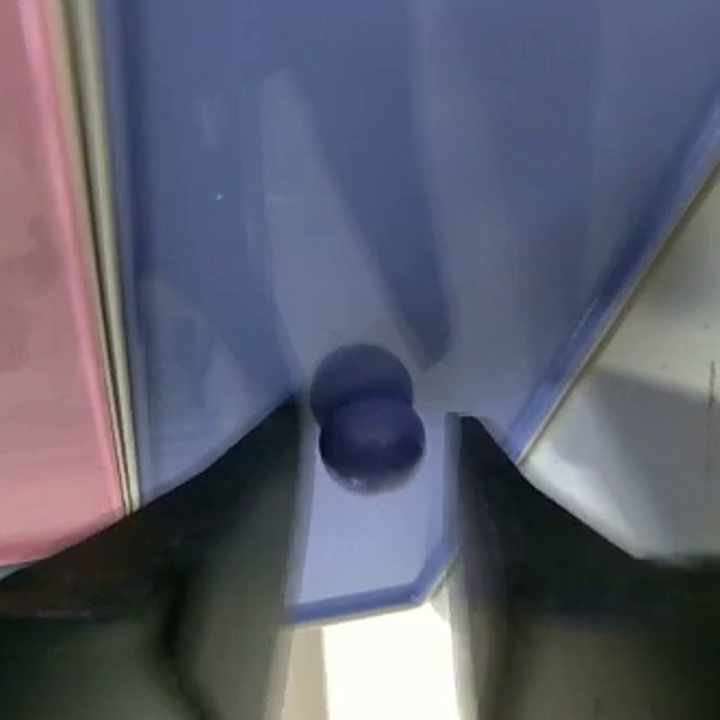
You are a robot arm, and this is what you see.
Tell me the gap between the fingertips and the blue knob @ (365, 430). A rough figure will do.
1 cm
